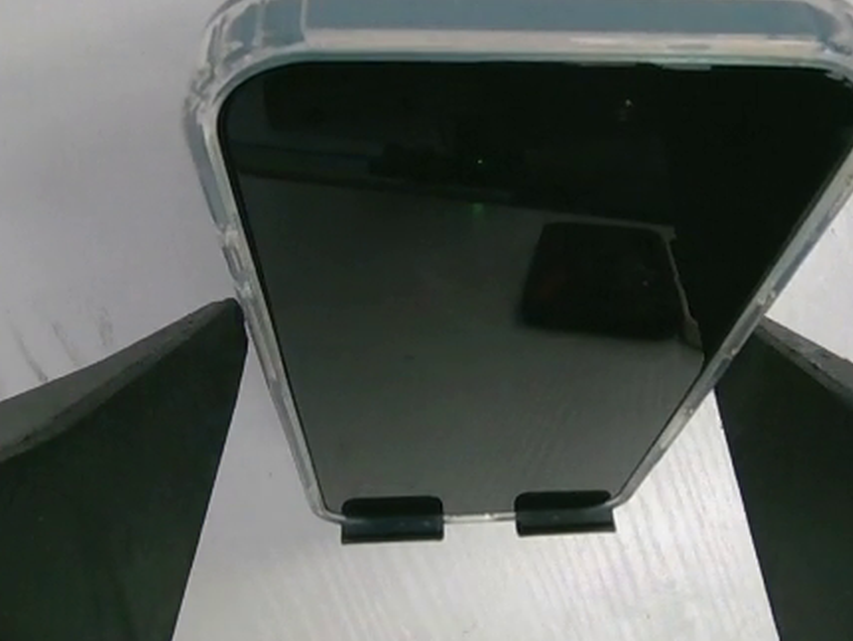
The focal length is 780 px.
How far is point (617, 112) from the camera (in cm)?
8.0
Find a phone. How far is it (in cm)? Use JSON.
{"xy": [514, 203], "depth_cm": 9.2}
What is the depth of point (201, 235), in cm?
21.2
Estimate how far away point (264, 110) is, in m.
0.077
